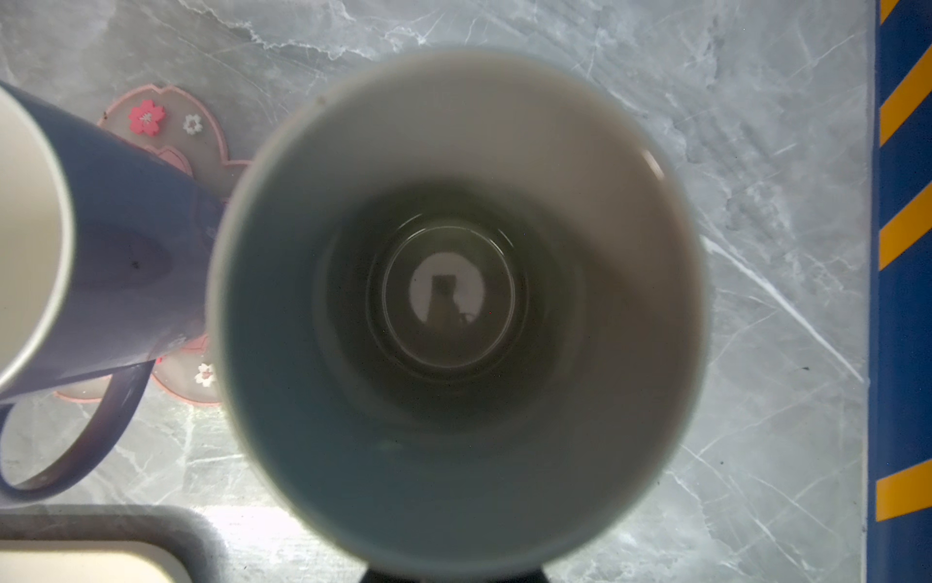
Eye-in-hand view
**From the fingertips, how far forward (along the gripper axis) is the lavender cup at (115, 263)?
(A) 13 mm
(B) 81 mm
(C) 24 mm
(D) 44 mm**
(C)

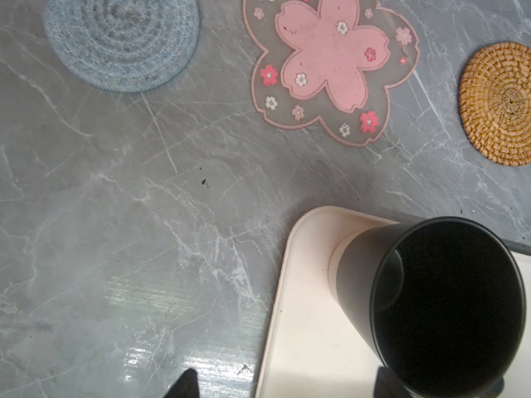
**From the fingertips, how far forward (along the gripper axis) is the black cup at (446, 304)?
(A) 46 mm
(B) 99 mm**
(B)

